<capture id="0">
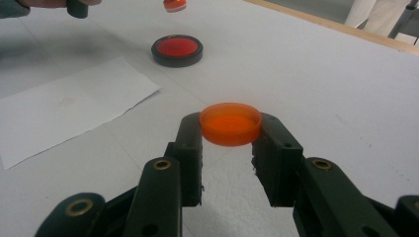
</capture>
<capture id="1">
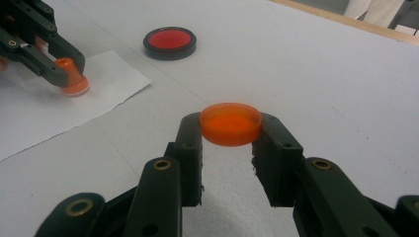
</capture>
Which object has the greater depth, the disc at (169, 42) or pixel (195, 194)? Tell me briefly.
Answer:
The disc at (169, 42).
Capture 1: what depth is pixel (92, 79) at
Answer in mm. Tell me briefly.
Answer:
About 236 mm from the camera.
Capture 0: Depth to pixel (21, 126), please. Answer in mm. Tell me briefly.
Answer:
Roughly 198 mm.
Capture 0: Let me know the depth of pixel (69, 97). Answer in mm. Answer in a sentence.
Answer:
Pixel (69, 97) sits about 229 mm away.
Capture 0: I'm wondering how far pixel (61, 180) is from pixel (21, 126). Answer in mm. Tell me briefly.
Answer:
84 mm
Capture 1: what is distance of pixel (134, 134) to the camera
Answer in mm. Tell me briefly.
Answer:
Around 183 mm.
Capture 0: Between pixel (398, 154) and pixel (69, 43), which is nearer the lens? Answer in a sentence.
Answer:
I'd say pixel (398, 154).
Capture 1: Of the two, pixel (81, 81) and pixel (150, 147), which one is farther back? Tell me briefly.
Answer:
Probably pixel (81, 81).
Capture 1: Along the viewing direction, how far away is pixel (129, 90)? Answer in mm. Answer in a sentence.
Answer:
Pixel (129, 90) sits about 224 mm away.
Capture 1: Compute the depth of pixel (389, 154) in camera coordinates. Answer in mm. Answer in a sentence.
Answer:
The camera is 172 mm from pixel (389, 154).
